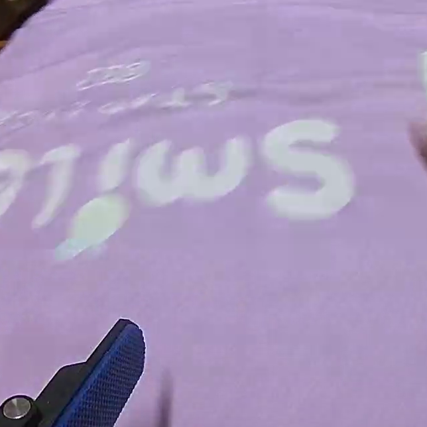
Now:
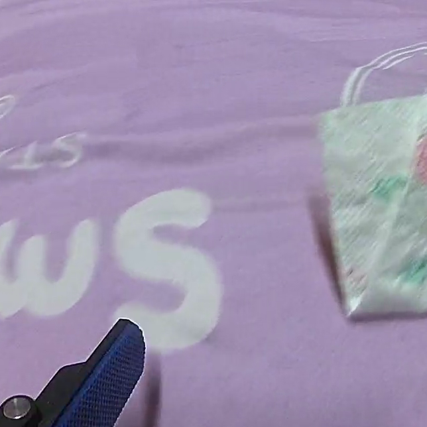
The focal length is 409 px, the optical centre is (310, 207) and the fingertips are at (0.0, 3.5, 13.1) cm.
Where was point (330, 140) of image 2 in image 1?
out of view
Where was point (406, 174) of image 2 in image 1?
out of view
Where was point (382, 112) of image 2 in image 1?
out of view
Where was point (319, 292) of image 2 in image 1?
[423, 181]
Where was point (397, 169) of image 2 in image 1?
out of view
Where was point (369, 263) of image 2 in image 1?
out of view
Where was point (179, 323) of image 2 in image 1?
[322, 199]
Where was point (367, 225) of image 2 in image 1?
out of view
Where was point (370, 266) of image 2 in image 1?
out of view
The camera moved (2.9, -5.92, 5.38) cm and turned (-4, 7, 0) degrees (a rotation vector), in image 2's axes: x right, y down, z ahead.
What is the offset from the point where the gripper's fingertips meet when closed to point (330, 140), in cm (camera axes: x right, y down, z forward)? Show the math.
Same point in image 1: out of view, so can't triangulate
Depth by eye ≈ 14.1 cm
Right of the camera = (x − centre x) × depth ÷ focal length = (330 − 310) × 14.1 ÷ 409 = 0.7 cm
Down from the camera = (y − centre y) × depth ÷ focal length = (140 − 207) × 14.1 ÷ 409 = -2.3 cm
From the fingertips = (right, down, depth) − fingertips = (0.7, -2.3, 14.1) − (0.0, 3.5, 13.1) = (0.7, -5.8, 1.0) cm
If I closed now, would that point be between the fingertips? no
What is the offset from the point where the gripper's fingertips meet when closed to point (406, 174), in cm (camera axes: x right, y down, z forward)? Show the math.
Same point in image 1: out of view, so can't triangulate
Depth by eye ≈ 13.7 cm
Right of the camera = (x − centre x) × depth ÷ focal length = (406 − 310) × 13.7 ÷ 409 = 3.2 cm
Down from the camera = (y − centre y) × depth ÷ focal length = (174 − 207) × 13.7 ÷ 409 = -1.1 cm
From the fingertips = (right, down, depth) − fingertips = (3.2, -1.1, 13.7) − (0.0, 3.5, 13.1) = (3.2, -4.6, 0.6) cm
If I closed now, would that point be between the fingertips? no
